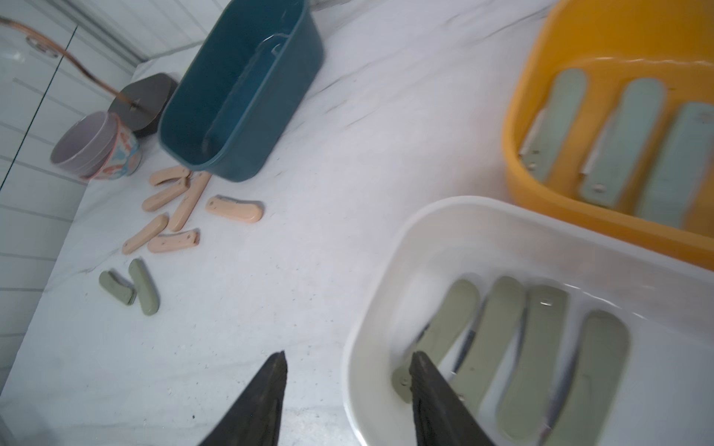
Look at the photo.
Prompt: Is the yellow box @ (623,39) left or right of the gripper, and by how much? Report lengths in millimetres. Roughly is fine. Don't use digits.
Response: two hundred six millimetres to the right

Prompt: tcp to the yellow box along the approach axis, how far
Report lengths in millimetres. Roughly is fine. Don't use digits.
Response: one hundred sixty-four millimetres

